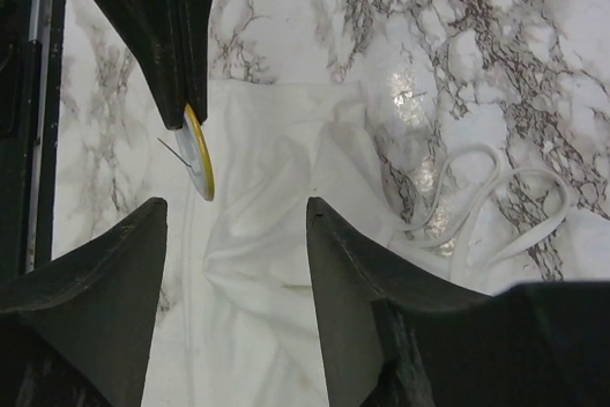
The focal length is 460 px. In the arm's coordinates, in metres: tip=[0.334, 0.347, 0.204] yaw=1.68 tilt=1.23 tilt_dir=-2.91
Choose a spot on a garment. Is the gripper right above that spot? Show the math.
Garment: pixel (274, 251)
Where the gripper would land: (331, 262)
Offset right in the image ~ -0.032 m
Offset up in the image ~ 0.005 m
Image right, in the arm's axes = (cos(yaw), sin(yaw)) = (cos(1.68), sin(1.68)) = (-0.109, 0.994)
Image up, in the arm's axes = (-sin(yaw), cos(yaw)) = (-0.994, -0.109)
Move = offset right * image right + offset up * image up = -0.032 * (-0.109, 0.994) + 0.005 * (-0.994, -0.109) = (-0.001, -0.032) m
Goal = tip + move = (0.334, 0.347) + (-0.001, -0.032) = (0.333, 0.315) m
Distance to move = sqrt((-0.001)**2 + (-0.032)**2) = 0.032 m
Lined up (within 0.02 m)? 0.032 >= 0.02, so no
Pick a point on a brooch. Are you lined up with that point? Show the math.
Brooch: pixel (199, 158)
Where the gripper would land: (331, 262)
Offset right in the image ~ -0.013 m
Offset up in the image ~ 0.019 m
Image right, in the arm's axes = (cos(yaw), sin(yaw)) = (cos(1.68), sin(1.68)) = (-0.109, 0.994)
Image up, in the arm's axes = (-sin(yaw), cos(yaw)) = (-0.994, -0.109)
Move = offset right * image right + offset up * image up = -0.013 * (-0.109, 0.994) + 0.019 * (-0.994, -0.109) = (-0.017, -0.015) m
Goal = tip + move = (0.334, 0.347) + (-0.017, -0.015) = (0.317, 0.332) m
Distance to move = sqrt((-0.017)**2 + (-0.015)**2) = 0.023 m
Lined up (within 0.02 m)? 0.023 >= 0.02, so no
